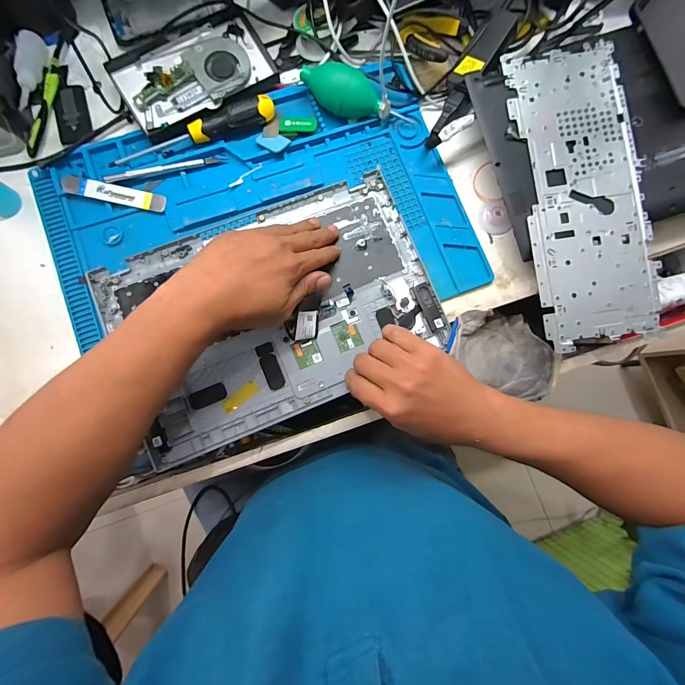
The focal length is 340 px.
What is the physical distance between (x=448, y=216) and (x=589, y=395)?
1.290 m

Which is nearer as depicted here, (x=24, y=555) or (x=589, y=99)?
(x=24, y=555)

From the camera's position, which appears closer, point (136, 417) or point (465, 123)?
point (136, 417)

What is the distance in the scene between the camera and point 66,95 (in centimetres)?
41.2

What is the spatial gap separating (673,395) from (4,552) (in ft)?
4.816

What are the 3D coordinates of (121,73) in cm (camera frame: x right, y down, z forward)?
(-26.3, -32.0, 40.4)

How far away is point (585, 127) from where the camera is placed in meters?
0.393

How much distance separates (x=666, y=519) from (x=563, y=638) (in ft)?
0.518

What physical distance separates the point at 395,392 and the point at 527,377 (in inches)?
8.32

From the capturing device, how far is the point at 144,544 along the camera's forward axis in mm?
1082

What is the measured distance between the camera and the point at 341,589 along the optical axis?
239 millimetres

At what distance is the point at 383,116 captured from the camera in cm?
41.4

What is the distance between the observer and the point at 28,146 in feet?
1.292

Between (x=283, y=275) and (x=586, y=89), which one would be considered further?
(x=586, y=89)

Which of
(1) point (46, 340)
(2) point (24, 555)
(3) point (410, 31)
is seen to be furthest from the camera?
(3) point (410, 31)

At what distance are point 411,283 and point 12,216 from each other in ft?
1.548

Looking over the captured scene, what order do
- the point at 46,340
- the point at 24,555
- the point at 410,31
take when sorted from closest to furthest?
1. the point at 24,555
2. the point at 46,340
3. the point at 410,31

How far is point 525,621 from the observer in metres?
0.202

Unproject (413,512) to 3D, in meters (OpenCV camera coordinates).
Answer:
(0.062, 0.148, 0.296)

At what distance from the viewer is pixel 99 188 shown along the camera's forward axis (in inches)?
15.49

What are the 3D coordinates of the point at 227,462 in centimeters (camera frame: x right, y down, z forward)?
(-13.4, 14.1, 39.8)

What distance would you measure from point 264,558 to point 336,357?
20.3cm

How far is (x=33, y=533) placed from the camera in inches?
9.03
